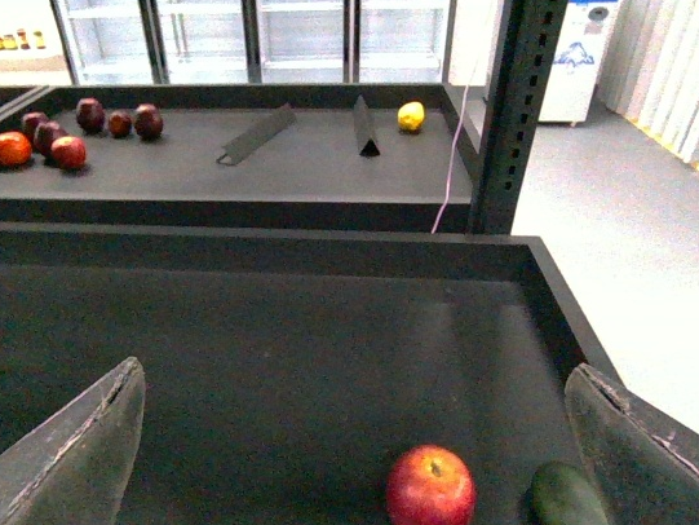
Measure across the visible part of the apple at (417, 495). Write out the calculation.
True size ≈ 7.8 cm
Edges: (386, 495), (474, 495)
Size in pixels = 474 - 386 = 88 px
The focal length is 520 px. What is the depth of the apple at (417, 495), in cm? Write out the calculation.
Depth = focal length · true size / size in pixels = 520 · 7.8 / 88 = 46.1 cm
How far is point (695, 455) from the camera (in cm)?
7.2
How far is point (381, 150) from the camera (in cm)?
124.7
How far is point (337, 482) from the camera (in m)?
0.520
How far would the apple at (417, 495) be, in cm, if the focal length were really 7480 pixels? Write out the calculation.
Depth = focal length · true size / size in pixels = 7480 · 7.8 / 88 = 663.0 cm
